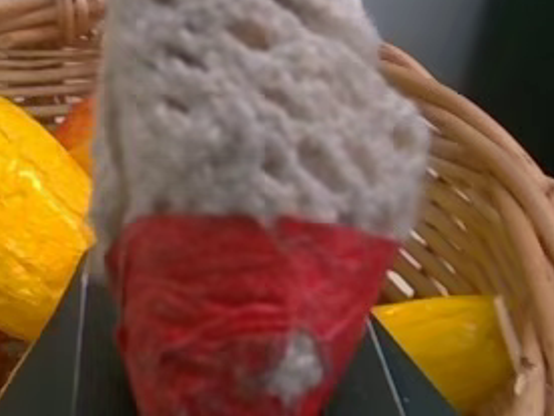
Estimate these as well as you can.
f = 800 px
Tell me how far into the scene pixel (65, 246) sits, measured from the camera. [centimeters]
Around 17.7cm.
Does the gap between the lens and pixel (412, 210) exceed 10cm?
no
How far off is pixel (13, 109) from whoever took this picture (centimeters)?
19.4cm, roughly.
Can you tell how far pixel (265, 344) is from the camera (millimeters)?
I'd say 57mm.
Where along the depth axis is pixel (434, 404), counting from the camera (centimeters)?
7.2cm.
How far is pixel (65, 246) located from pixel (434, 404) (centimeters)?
Approximately 12.2cm.
